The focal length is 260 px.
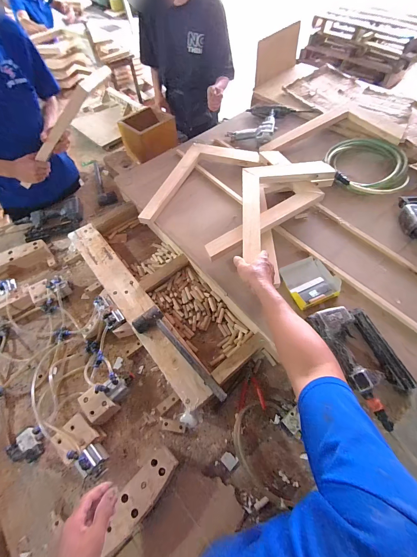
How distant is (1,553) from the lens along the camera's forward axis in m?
0.580

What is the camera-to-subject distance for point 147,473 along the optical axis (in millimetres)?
583

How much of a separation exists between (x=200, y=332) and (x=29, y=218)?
90.0cm

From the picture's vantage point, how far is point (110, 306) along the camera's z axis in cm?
80.9

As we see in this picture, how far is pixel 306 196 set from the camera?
852mm

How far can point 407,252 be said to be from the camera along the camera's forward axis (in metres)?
0.791

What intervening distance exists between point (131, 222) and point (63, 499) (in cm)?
89.3

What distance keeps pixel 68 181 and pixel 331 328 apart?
1183 mm

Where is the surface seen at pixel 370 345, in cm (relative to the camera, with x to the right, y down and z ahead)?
(40.4, 16.7, 63.9)

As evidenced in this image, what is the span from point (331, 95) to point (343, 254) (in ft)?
2.967

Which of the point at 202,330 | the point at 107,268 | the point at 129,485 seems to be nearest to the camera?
the point at 129,485

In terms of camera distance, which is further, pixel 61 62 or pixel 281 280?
pixel 61 62

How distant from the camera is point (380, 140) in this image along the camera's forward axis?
0.985m

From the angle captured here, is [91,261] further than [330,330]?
Yes

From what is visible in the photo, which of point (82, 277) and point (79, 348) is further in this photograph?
point (82, 277)

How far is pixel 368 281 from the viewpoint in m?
0.744

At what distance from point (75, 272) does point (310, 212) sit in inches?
35.31

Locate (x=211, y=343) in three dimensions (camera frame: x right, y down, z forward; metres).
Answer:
(0.010, 0.201, 0.795)

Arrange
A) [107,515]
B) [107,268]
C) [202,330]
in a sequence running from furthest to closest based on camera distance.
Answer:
[107,268], [202,330], [107,515]

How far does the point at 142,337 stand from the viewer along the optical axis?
0.752m

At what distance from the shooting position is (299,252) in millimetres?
824

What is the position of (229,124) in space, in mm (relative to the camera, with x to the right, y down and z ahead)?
(107, -768, 1277)

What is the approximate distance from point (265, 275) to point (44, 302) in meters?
0.726
